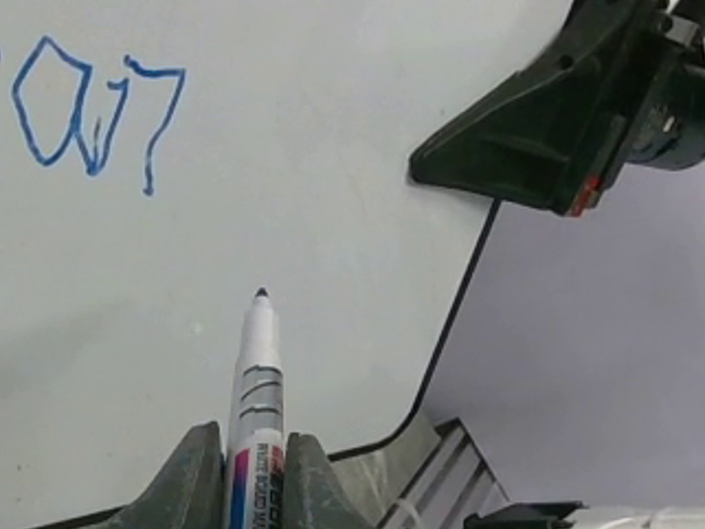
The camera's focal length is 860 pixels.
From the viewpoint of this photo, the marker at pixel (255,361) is 17.0 centimeters away.
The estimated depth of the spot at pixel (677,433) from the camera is 73.7 centimeters.
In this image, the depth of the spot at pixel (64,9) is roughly 24.7 centimeters.
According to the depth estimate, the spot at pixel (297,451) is 12.7 centimeters from the camera.
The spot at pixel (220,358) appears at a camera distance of 35.3 centimeters.
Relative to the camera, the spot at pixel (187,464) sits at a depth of 11.8 centimeters.
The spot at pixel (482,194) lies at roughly 39.0 centimeters from the camera.
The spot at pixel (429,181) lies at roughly 37.5 centimeters from the camera.
